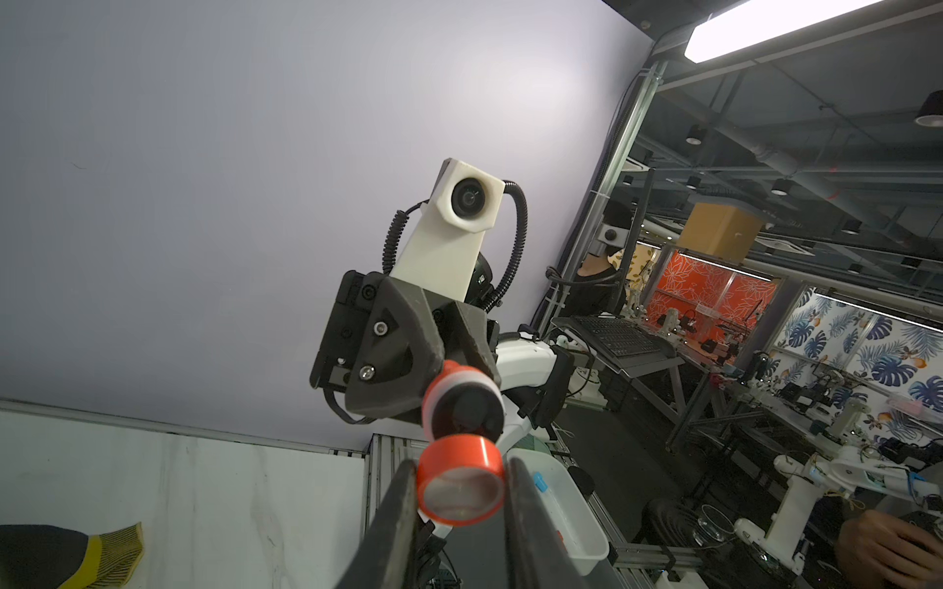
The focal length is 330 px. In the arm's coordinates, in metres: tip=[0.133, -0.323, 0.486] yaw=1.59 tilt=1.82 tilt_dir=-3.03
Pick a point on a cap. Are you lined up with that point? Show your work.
Cap: pixel (459, 490)
Where the gripper would land if lowered straight down: (464, 477)
Gap right in the image ≈ -0.002 m
Gap up in the image ≈ -0.008 m
Image right, in the arm's axes = (cos(yaw), sin(yaw)) = (cos(1.59), sin(1.59)) = (-0.019, 1.000)
Image up, in the arm's axes = (-sin(yaw), cos(yaw)) = (-1.000, -0.019)
Move = gap right × image right + gap up × image up = -0.002 × (-0.019, 1.000) + (-0.008) × (-1.000, -0.019) = (0.008, -0.002) m
Goal = tip + move = (0.133, -0.323) + (0.008, -0.002) = (0.141, -0.325) m
Length of the move = √(0.008² + (-0.002)²) = 0.008 m
Lined up (within 0.02 m)? 0.008 < 0.02, so yes
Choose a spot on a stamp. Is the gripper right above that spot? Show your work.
Stamp: pixel (461, 403)
Where the gripper would land if lowered straight down: (464, 477)
Gap right in the image ≈ -0.006 m
Gap up in the image ≈ 0.011 m
Image right, in the arm's axes = (cos(yaw), sin(yaw)) = (cos(1.59), sin(1.59)) = (-0.019, 1.000)
Image up, in the arm's axes = (-sin(yaw), cos(yaw)) = (-1.000, -0.019)
Move = gap right × image right + gap up × image up = -0.006 × (-0.019, 1.000) + 0.011 × (-1.000, -0.019) = (-0.011, -0.006) m
Goal = tip + move = (0.133, -0.323) + (-0.011, -0.006) = (0.122, -0.329) m
Length of the move = √((-0.011)² + (-0.006)²) = 0.013 m
Lined up (within 0.02 m)? 0.013 < 0.02, so yes
